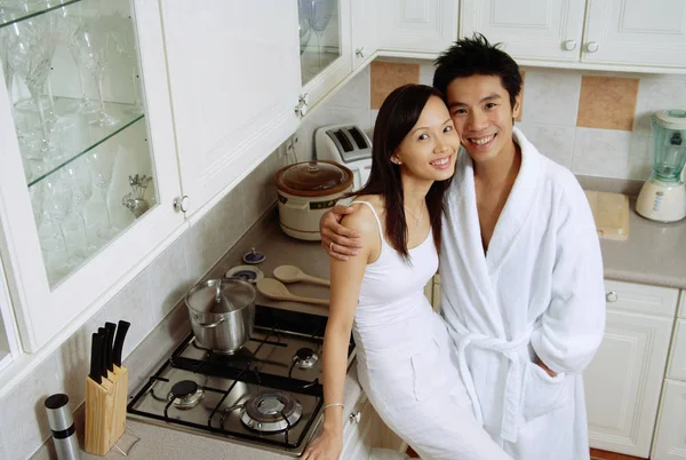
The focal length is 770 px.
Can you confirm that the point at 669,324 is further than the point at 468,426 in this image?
Yes

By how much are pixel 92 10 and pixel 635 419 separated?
93.6 inches

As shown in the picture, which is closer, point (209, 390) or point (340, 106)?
point (209, 390)

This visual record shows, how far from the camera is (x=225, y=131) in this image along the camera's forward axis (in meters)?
1.58

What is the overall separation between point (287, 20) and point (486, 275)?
32.1 inches

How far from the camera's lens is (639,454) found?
113 inches

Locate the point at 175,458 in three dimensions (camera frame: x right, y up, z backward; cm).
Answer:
(-36, -49, -166)

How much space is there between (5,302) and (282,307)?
1.20 meters

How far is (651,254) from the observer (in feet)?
8.55

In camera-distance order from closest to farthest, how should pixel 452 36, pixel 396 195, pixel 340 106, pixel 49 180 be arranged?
pixel 49 180 < pixel 396 195 < pixel 452 36 < pixel 340 106

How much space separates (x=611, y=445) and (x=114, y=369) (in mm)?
1991

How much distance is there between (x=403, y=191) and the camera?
1.85m

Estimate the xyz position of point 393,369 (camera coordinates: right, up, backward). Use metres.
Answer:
(0.12, -0.34, -1.87)

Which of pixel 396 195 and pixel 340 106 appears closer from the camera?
pixel 396 195

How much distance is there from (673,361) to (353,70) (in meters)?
1.48

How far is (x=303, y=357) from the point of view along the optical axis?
199 cm

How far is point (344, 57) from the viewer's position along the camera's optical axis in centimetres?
228

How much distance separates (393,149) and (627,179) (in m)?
1.52

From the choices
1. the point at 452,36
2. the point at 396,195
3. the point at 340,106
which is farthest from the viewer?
the point at 340,106

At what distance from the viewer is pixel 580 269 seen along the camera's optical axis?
1.92m

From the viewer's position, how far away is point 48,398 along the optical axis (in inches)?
62.6

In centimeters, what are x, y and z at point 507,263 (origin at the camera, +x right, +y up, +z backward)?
(43, -9, -200)

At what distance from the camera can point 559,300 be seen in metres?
1.98
